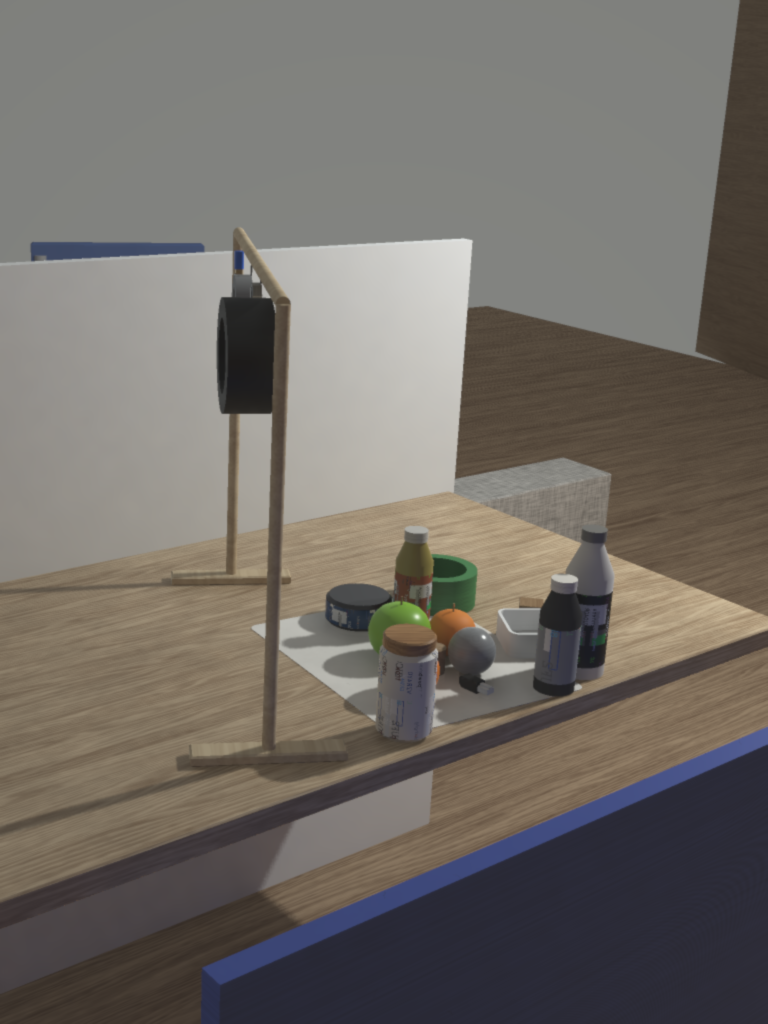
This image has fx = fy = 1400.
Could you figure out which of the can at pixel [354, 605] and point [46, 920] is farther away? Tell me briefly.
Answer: Probably point [46, 920].
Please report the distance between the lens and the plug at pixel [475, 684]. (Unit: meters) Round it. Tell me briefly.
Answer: Roughly 1.6 m from the viewpoint.
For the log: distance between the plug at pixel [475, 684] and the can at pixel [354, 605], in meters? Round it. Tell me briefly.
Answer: Estimated: 0.2 m.
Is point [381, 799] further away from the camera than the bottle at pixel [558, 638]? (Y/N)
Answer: Y
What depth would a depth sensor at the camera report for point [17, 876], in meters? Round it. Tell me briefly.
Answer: The depth is 1.2 m.
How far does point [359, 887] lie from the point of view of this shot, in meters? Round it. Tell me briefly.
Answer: Point [359, 887] sits about 2.3 m away.
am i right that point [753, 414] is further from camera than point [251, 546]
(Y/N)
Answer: Y
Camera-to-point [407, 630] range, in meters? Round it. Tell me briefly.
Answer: 1.5 m.
